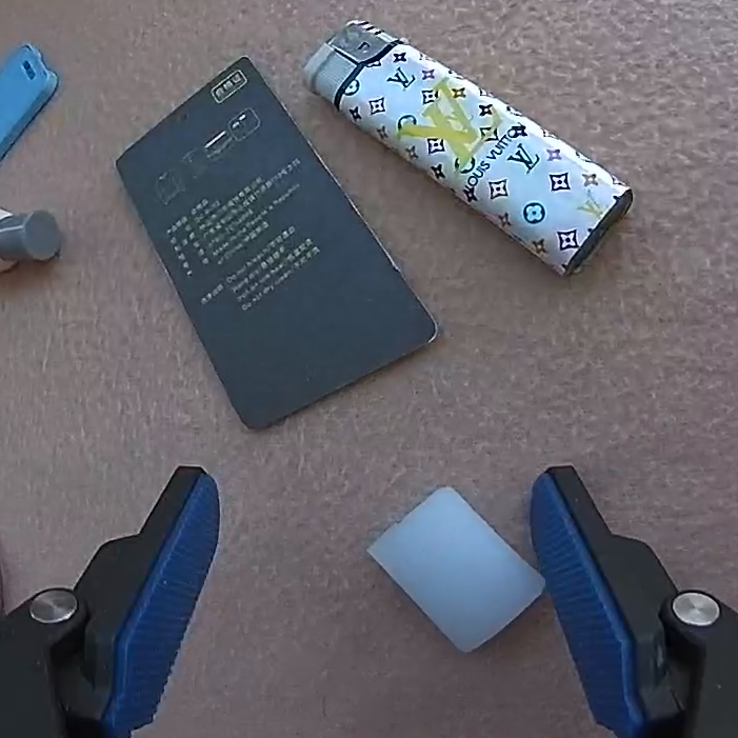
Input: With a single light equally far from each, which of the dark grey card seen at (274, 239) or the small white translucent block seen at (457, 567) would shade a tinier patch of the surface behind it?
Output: the small white translucent block
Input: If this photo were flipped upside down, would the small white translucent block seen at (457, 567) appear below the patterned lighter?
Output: no
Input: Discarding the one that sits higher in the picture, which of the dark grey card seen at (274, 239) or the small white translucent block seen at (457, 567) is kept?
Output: the small white translucent block
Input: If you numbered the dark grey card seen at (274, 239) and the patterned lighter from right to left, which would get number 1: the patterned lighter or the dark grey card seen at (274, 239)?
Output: the patterned lighter
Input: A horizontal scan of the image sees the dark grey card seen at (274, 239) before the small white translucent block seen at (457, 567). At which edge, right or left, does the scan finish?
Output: right
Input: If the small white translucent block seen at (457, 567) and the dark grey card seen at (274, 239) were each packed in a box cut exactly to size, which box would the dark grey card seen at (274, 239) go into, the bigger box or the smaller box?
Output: the bigger box
